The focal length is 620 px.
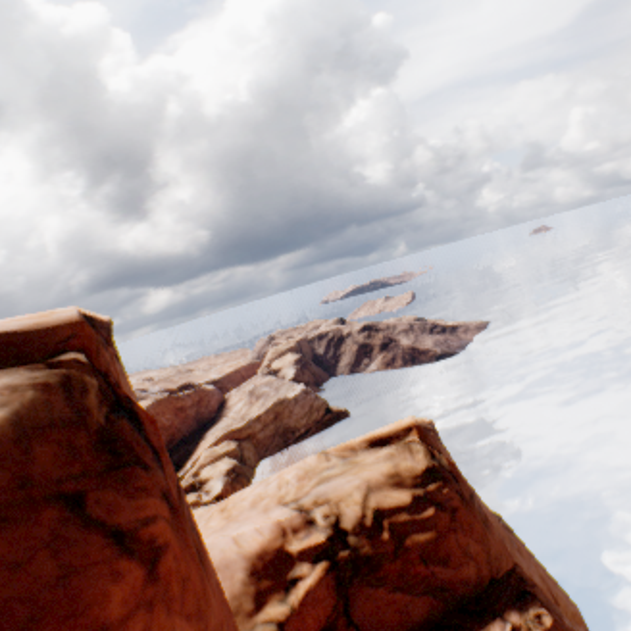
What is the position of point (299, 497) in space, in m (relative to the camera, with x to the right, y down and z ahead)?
(-0.37, 6.46, 24.46)

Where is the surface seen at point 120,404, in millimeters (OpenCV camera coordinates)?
(-2685, 1165, 9512)

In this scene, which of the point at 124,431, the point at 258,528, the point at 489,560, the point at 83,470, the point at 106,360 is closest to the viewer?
the point at 83,470

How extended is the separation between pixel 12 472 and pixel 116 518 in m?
1.24

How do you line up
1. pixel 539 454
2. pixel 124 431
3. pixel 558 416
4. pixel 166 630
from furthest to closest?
1. pixel 558 416
2. pixel 539 454
3. pixel 124 431
4. pixel 166 630

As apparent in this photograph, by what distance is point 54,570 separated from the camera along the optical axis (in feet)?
23.2

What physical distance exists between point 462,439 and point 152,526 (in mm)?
75031

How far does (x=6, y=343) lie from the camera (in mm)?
9571

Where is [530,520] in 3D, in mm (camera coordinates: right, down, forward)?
(19225, 17510, 55761)

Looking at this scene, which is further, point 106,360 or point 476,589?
point 476,589

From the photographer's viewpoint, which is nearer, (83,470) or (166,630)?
(166,630)

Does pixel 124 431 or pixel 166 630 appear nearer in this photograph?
pixel 166 630

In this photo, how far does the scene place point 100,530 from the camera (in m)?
7.65

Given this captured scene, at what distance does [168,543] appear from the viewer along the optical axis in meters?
7.77

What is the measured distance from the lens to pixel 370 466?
1005 inches

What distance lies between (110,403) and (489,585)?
17.9m

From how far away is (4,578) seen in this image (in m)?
6.76

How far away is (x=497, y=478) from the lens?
65453 millimetres

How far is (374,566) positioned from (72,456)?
1522 centimetres

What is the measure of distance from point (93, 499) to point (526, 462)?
65.2 m

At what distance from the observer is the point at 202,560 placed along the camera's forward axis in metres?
9.40

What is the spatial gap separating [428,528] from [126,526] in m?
16.7

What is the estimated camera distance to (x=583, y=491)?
187 feet
